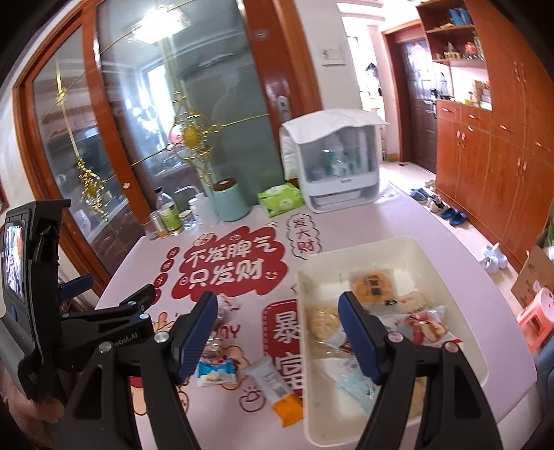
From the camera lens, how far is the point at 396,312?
297 mm

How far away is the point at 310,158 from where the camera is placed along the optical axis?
0.56 m

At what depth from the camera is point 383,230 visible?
1.735 ft

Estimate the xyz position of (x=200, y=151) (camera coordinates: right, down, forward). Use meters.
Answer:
(-0.286, -0.325, 0.705)

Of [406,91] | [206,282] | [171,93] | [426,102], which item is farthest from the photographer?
[406,91]

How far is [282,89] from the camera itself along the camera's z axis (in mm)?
592

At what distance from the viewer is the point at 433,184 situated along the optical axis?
6.409 feet

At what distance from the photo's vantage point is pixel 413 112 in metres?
2.19

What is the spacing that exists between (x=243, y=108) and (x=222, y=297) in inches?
24.42

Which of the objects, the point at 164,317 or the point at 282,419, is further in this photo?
the point at 164,317

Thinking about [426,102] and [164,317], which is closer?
[164,317]

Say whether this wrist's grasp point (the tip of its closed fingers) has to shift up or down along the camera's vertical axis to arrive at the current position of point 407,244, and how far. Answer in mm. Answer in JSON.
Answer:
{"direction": "up", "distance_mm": 24}

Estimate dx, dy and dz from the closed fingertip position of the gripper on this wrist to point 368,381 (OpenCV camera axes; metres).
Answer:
(0.121, 0.155, 0.087)

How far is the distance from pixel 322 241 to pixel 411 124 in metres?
3.12

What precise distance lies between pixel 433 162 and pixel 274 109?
8.901ft

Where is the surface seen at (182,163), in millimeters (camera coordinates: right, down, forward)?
(-369, -290, 731)

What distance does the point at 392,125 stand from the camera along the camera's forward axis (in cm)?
254.1

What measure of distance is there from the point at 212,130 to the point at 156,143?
23.8 centimetres

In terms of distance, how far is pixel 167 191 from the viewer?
0.79 metres

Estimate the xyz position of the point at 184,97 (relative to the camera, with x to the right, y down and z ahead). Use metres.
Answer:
(-0.338, -0.510, 0.587)

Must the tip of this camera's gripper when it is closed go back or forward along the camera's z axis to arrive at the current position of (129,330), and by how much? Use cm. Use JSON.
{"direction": "back", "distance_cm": 2.0}

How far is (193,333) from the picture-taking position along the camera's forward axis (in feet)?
0.27

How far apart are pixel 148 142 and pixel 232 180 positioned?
40.0 centimetres

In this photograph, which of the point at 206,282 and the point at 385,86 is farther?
the point at 385,86

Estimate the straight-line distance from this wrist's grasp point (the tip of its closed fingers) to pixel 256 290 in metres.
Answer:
0.35

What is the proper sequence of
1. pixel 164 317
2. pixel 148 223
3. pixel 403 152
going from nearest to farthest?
pixel 164 317 < pixel 148 223 < pixel 403 152

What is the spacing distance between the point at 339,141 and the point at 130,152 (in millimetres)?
806
